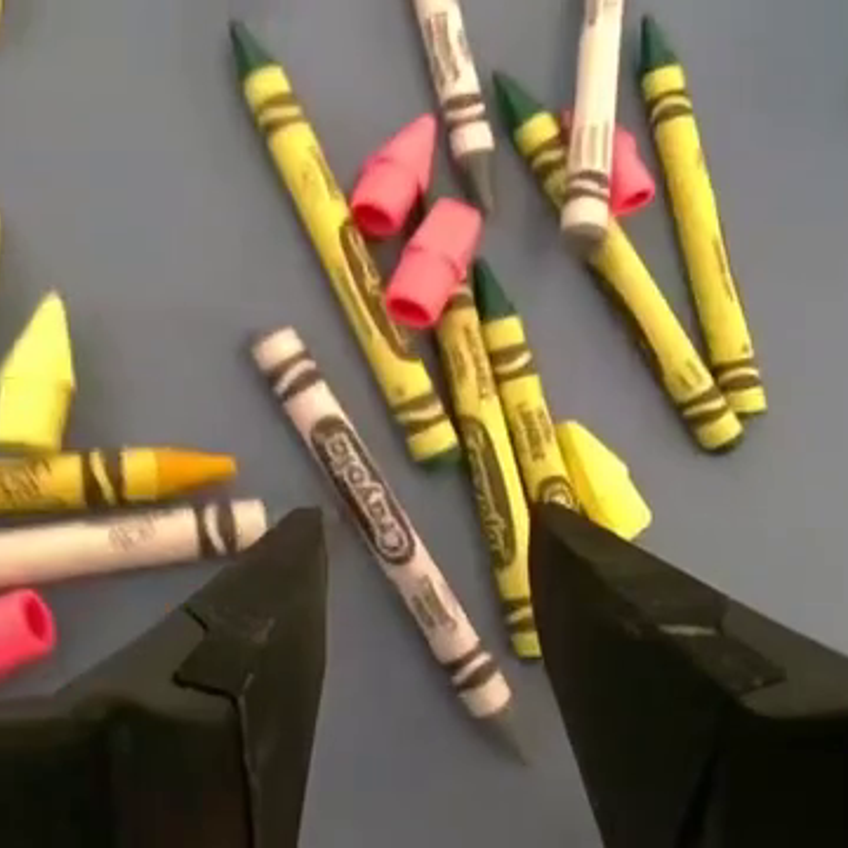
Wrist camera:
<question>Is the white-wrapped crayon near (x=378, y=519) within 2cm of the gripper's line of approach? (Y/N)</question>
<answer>Y.</answer>
